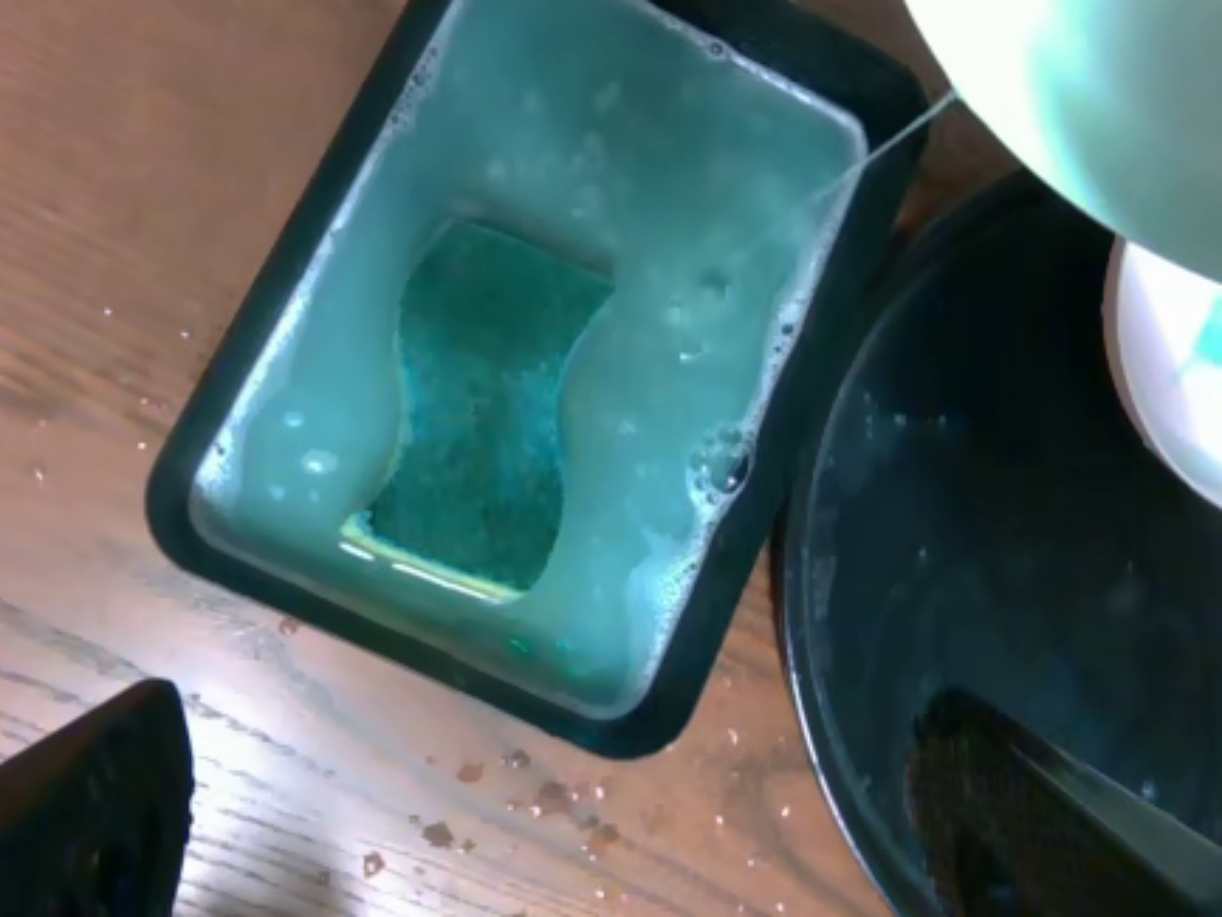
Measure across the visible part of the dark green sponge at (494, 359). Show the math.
True span ≈ 12.3 cm
Endpoints: (439, 579), (524, 240)
Apparent span = √((524 − 439)² + (579 − 240)²) = 349 px
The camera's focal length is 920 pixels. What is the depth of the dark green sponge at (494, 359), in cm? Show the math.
Depth = focal length × true span ÷ apparent span = 920 × 12.3 ÷ 349 = 32.4 cm
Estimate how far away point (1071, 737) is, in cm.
36.4
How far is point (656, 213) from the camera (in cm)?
35.3
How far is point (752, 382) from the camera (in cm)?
35.4
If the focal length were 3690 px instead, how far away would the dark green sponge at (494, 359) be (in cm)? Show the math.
Depth = focal length × true span ÷ apparent span = 3690 × 12.3 ÷ 349 = 130.0 cm
